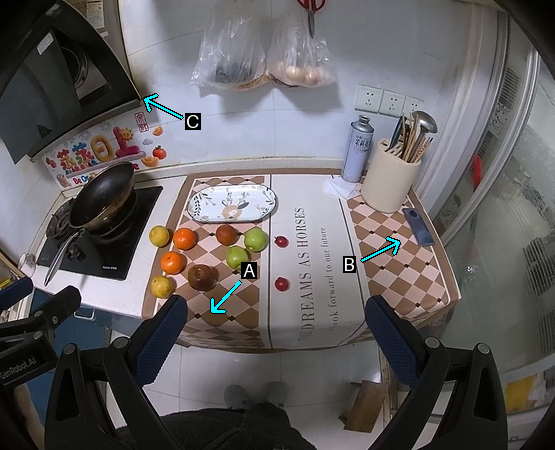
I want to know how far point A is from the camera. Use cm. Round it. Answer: Roughly 47 cm.
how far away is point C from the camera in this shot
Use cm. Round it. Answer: Roughly 47 cm.
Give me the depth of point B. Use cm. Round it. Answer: Roughly 57 cm.
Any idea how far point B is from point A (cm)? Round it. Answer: Roughly 55 cm.
